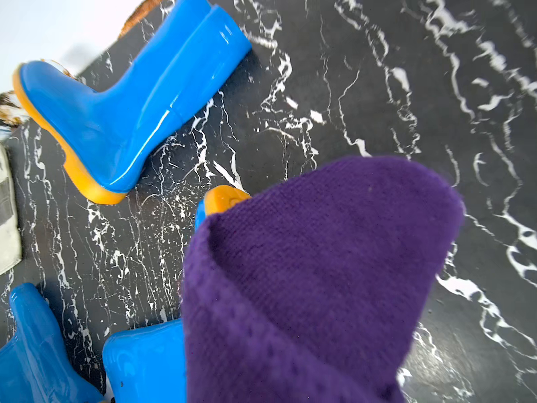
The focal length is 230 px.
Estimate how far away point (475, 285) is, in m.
0.193
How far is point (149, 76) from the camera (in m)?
0.304
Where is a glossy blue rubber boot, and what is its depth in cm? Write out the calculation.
Position in the image: (107, 128)
Edges: (58, 141), (235, 24)
Span in the image = sqrt((235 - 58)**2 + (141 - 24)**2) = 212 px
True span ~ 26.7 cm
Distance from the camera = focal length * true span / span in the image = 230 * 26.7 / 212 = 29.0 cm
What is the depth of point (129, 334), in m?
0.286
